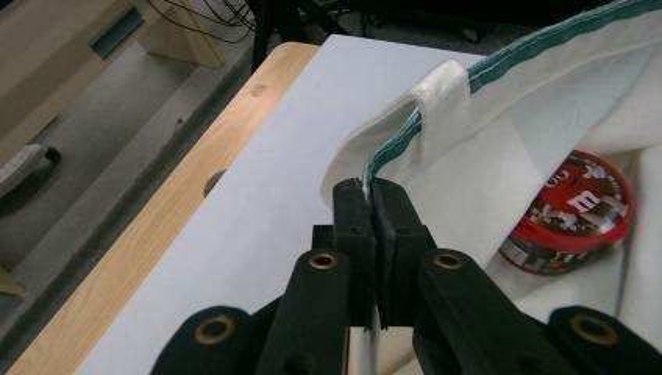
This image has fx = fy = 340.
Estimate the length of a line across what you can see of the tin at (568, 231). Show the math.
True size ~ 8.3 cm
Edge pixels: (538, 274), (614, 169)
Size in the image = sqrt((614 - 538)**2 + (274 - 169)**2) = 130 px
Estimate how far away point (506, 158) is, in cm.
17.2
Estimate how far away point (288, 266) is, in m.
0.305
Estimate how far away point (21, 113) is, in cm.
104.6
